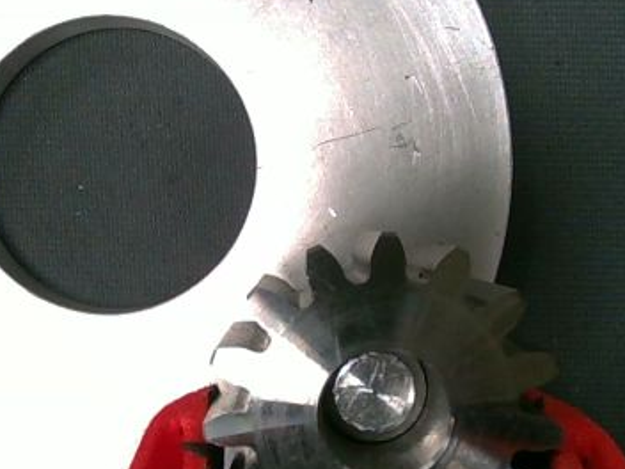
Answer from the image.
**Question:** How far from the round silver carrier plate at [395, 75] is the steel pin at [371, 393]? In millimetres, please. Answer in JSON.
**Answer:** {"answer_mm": 58}

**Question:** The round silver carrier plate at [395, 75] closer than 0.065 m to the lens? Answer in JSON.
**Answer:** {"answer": false}

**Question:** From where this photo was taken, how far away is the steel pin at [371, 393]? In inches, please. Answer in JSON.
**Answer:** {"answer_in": 3.1}

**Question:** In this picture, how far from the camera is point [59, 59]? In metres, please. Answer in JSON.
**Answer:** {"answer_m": 0.125}

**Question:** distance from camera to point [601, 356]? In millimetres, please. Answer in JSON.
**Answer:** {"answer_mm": 128}

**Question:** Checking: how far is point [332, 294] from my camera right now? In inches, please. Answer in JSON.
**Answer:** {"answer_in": 3.3}

